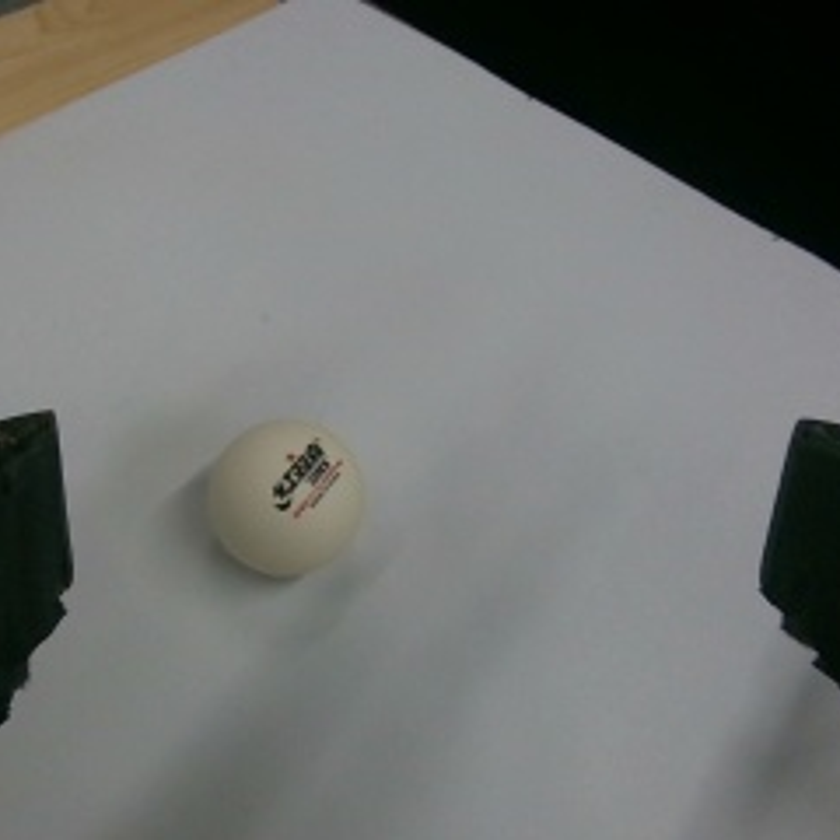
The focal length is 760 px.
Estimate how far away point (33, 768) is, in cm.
17.0
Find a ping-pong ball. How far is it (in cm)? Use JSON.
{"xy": [288, 481], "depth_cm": 17.8}
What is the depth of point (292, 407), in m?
0.236
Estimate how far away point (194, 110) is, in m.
0.310
